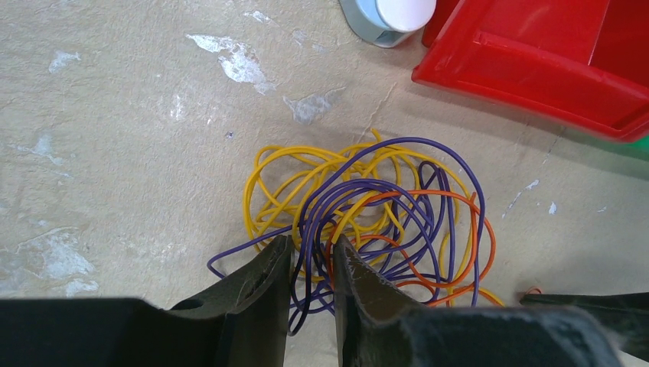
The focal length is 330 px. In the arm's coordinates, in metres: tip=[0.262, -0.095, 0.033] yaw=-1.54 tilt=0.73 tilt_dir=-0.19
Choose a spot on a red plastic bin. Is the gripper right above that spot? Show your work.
Red plastic bin: at (548, 56)
Going straight down, the gripper lands at: (312, 242)
Error right in the image ≈ 0.091 m
Error up in the image ≈ 0.079 m
Image right, in the arm's axes = (cos(yaw), sin(yaw)) = (cos(-1.54), sin(-1.54)) = (0.031, -1.000)
Image up, in the arm's axes = (-sin(yaw), cos(yaw)) = (1.000, 0.031)
Move = error right * image right + error up * image up = 0.091 * (0.031, -1.000) + 0.079 * (1.000, 0.031) = (0.082, -0.089) m
Target = tip + move = (0.262, -0.095) + (0.082, -0.089) = (0.344, -0.184) m
Length of the move = sqrt(0.082^2 + (-0.089)^2) = 0.121 m
Lined up (within 0.02 m)? 0.121 >= 0.02, so no
